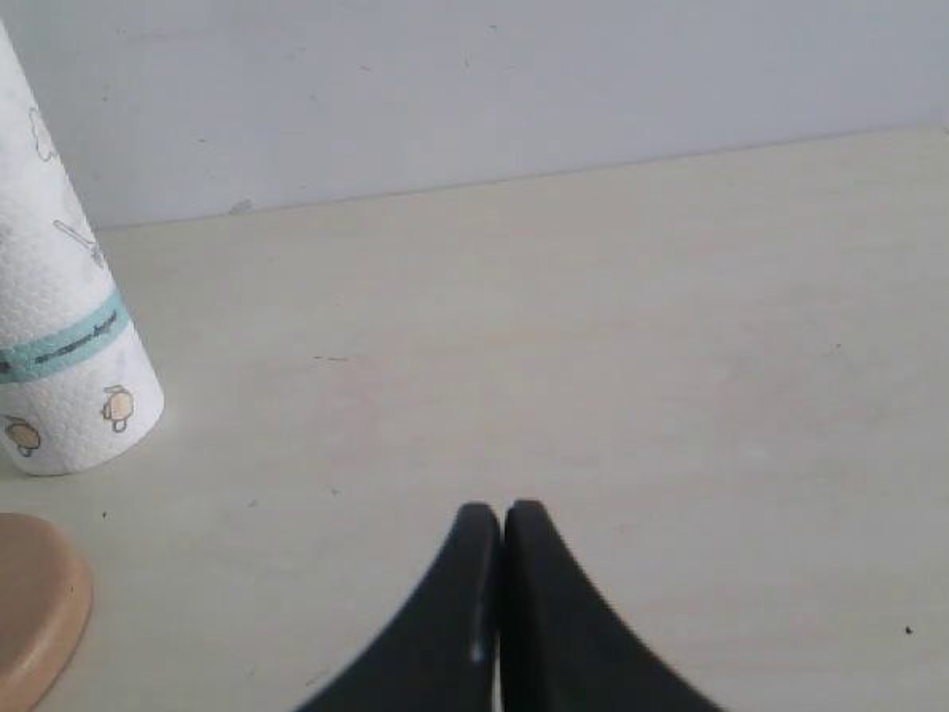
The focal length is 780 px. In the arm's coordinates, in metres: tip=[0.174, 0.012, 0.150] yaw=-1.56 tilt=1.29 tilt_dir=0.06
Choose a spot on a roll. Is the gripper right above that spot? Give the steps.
Roll: pixel (56, 317)
Where the gripper would land: below the image
Error right in the image ~ -0.229 m
Error up in the image ~ 0.239 m
Image right, in the arm's axes = (cos(yaw), sin(yaw)) = (cos(-1.56), sin(-1.56)) = (0.011, -1.000)
Image up, in the arm's axes = (-sin(yaw), cos(yaw)) = (1.000, 0.011)
Move = error right * image right + error up * image up = -0.229 * (0.011, -1.000) + 0.239 * (1.000, 0.011) = (0.236, 0.232) m
New position = tip + move = (0.174, 0.012) + (0.236, 0.232) = (0.410, 0.244) m
Length of the move = sqrt(0.236**2 + 0.232**2) = 0.331 m
Lined up (within 0.02 m)? 0.331 >= 0.02, so no
